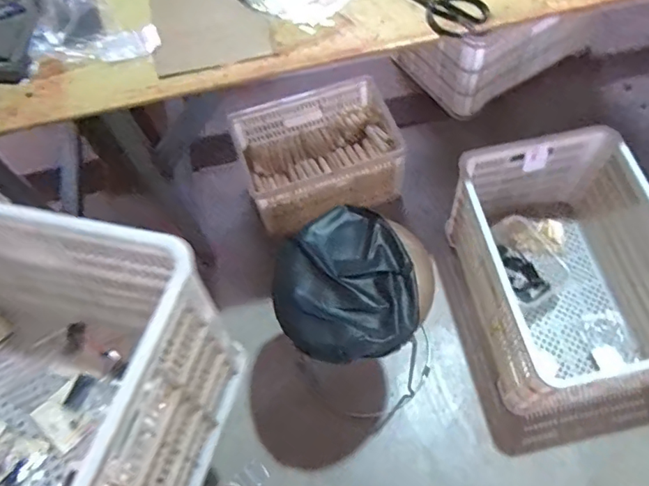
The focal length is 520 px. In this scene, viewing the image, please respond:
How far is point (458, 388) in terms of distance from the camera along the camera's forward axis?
1.352 meters

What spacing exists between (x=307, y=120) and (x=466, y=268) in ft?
2.188

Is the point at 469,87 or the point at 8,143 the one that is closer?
the point at 8,143

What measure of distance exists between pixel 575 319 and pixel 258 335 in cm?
89.4

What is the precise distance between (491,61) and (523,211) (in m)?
0.472

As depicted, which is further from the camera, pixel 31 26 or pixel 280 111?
pixel 280 111

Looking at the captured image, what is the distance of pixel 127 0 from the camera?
3.532 ft

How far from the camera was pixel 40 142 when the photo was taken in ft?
5.040

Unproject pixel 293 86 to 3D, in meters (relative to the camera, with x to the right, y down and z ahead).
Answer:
(-0.090, -0.472, 1.607)

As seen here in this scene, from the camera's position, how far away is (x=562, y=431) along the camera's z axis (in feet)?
4.206

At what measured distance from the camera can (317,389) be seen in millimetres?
1339

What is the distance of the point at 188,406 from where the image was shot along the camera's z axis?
71.6 cm

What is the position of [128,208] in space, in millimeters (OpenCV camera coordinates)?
(-573, -99, 1570)

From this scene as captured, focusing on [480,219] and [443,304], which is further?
[443,304]

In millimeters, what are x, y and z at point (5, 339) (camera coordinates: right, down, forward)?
(-559, 172, 941)

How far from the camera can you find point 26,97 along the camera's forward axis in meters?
0.937

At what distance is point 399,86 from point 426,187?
429 mm

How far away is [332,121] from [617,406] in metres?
1.149

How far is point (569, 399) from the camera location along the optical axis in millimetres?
1274

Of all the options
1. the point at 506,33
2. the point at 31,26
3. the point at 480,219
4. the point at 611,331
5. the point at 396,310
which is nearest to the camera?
the point at 396,310

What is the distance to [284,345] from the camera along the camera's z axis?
4.497 feet

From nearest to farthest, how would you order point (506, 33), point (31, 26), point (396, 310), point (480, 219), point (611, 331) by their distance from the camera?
1. point (396, 310)
2. point (31, 26)
3. point (480, 219)
4. point (611, 331)
5. point (506, 33)

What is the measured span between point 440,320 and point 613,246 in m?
0.530
